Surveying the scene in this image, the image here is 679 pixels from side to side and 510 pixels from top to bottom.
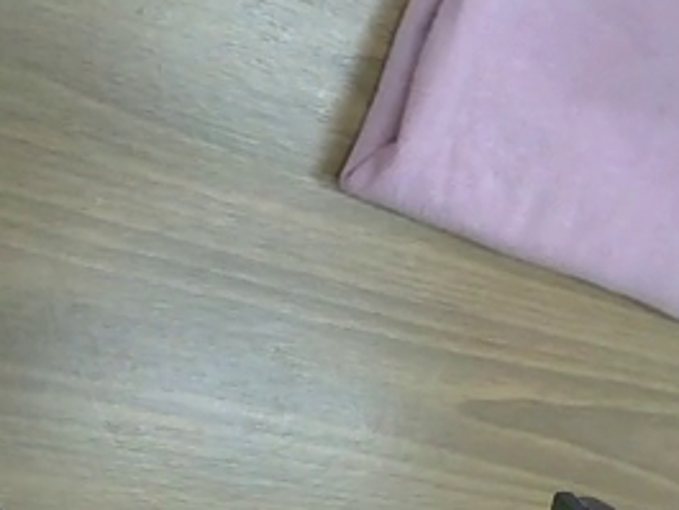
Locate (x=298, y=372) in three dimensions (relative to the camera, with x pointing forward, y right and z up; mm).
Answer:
(236, -10, -28)

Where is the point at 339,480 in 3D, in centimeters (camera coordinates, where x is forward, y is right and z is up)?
(24.9, 0.0, -5.7)

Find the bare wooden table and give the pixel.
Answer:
(3, 162)

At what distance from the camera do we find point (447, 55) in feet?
0.754

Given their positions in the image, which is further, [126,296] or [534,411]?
[534,411]

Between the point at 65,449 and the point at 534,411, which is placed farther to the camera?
the point at 534,411

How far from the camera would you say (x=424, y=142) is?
22.6cm

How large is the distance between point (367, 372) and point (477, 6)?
0.087 metres

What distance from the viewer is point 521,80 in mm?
239

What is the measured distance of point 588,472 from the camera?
286mm

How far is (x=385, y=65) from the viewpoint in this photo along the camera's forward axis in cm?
22.8

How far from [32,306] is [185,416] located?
44mm

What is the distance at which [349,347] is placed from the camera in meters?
0.241

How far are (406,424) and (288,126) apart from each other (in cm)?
8.2

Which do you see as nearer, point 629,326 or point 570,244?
point 570,244

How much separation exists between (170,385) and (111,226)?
0.039 metres

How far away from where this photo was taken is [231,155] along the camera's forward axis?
0.713ft

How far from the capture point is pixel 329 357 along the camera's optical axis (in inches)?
9.41
